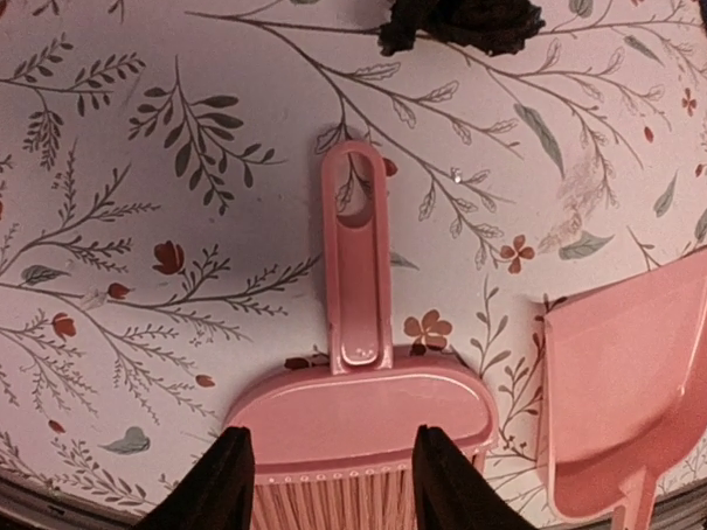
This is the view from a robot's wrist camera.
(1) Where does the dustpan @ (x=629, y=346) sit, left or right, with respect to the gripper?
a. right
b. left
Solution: a
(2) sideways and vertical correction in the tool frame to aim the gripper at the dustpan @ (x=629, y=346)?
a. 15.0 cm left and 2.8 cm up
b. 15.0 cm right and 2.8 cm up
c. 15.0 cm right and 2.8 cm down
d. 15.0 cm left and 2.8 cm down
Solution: c
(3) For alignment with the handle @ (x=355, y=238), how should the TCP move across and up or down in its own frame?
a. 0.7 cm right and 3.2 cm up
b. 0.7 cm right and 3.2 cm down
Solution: a
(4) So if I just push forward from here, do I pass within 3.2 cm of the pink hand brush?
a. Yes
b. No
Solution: b
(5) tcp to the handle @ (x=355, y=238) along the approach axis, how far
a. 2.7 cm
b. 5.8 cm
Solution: b
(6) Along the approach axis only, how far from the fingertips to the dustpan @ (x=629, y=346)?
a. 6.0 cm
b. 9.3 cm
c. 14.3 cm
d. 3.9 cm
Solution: a
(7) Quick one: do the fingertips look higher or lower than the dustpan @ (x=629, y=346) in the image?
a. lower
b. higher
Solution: a
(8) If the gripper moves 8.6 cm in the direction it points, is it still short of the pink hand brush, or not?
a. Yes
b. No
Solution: b
